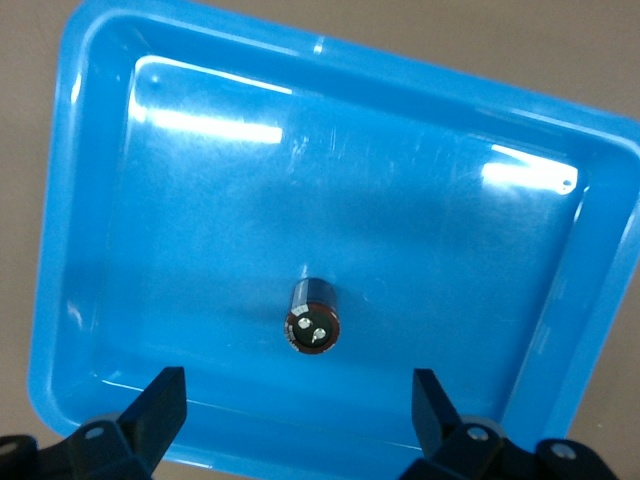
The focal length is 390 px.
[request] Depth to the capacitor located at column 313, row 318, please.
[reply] 20.6 centimeters.
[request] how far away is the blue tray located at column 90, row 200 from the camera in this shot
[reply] 22.3 centimeters.
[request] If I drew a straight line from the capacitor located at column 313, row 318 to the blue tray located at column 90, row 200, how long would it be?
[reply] 14.6 centimeters.
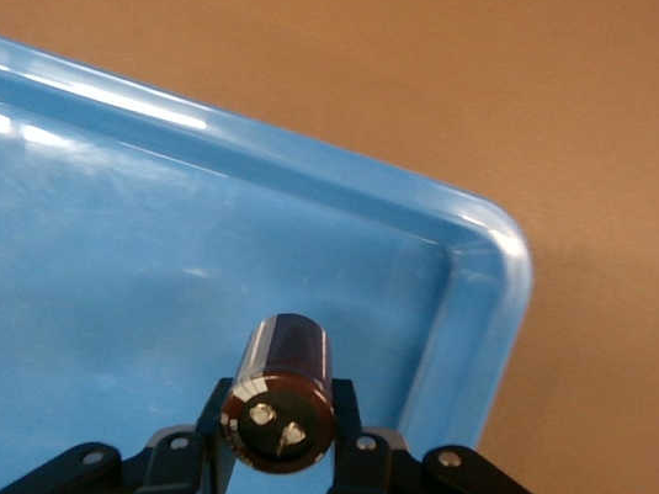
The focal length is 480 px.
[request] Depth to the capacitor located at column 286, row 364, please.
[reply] 12.8 centimeters.
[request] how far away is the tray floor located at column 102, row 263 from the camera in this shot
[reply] 21.2 centimeters.
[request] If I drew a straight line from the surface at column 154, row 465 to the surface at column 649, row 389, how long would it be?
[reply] 25.6 centimeters.
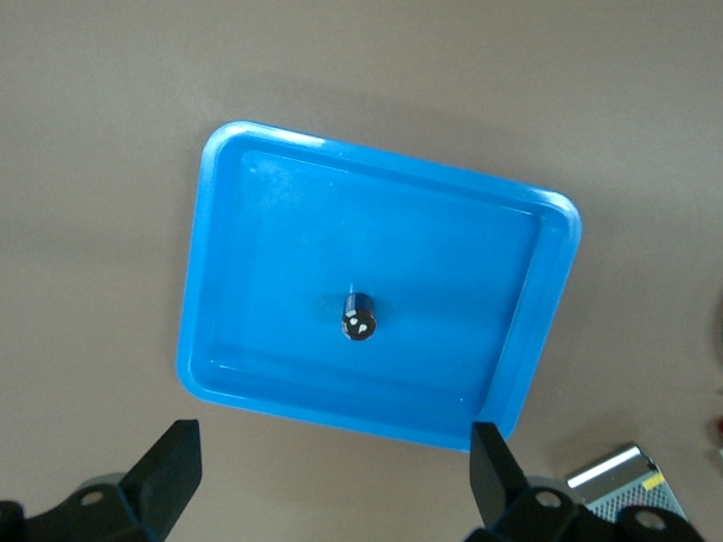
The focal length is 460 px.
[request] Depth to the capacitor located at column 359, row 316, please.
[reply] 39.8 centimeters.
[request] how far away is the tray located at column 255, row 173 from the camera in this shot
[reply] 41.3 centimeters.
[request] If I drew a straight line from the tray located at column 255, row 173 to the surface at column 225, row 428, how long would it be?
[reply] 26.5 centimeters.
